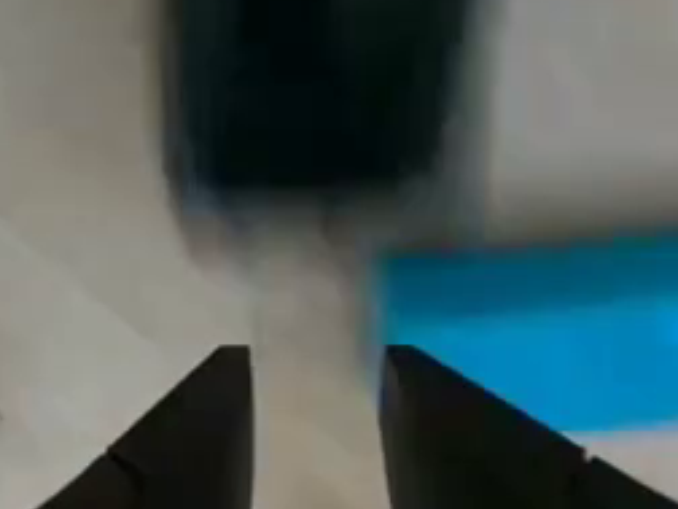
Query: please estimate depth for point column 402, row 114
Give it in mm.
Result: 113 mm.
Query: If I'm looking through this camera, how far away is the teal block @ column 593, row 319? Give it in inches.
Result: 5.2 in.
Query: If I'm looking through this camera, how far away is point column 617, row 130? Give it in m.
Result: 0.135 m.
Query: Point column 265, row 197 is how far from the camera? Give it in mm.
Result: 118 mm.
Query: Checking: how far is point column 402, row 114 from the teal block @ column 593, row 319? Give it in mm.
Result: 44 mm.
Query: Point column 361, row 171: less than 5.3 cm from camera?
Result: Nope.
